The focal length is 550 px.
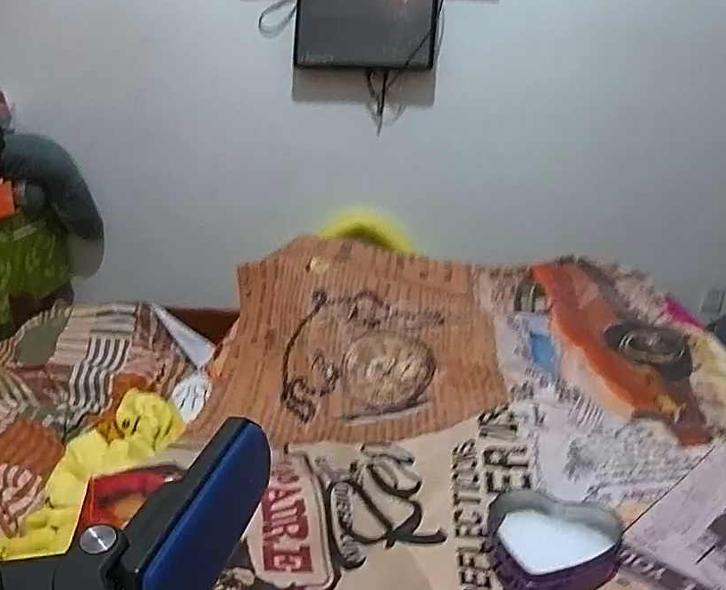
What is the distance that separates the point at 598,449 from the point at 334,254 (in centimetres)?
56.4

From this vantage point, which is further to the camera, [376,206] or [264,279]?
[376,206]

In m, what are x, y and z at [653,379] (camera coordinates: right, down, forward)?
(0.432, 0.135, 0.741)

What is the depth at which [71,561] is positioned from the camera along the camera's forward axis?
0.234 feet

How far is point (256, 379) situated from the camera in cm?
76.0

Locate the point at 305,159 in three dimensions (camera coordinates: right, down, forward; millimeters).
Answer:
(-178, -393, 1589)

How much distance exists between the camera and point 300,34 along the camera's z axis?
139.3cm

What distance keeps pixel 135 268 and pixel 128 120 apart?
18.78 inches

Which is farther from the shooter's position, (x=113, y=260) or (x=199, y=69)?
(x=113, y=260)

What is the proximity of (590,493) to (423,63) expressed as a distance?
1.27 metres

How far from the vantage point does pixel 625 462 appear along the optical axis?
450mm

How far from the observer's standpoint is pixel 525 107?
4.860ft

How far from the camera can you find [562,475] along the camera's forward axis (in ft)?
1.47

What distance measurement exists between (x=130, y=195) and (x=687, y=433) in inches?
65.70

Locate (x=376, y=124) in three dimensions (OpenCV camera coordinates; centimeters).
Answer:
(2.7, -48.8, 153.8)

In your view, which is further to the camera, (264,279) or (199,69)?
(199,69)

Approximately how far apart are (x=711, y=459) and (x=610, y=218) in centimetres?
129.3

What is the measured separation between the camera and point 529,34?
140.4cm

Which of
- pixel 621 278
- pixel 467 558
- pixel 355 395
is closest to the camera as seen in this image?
pixel 467 558

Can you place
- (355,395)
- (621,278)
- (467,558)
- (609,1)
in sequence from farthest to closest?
(609,1), (621,278), (355,395), (467,558)

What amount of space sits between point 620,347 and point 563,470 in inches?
16.86

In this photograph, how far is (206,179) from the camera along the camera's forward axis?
162.8cm

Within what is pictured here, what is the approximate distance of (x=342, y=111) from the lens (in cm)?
153.2
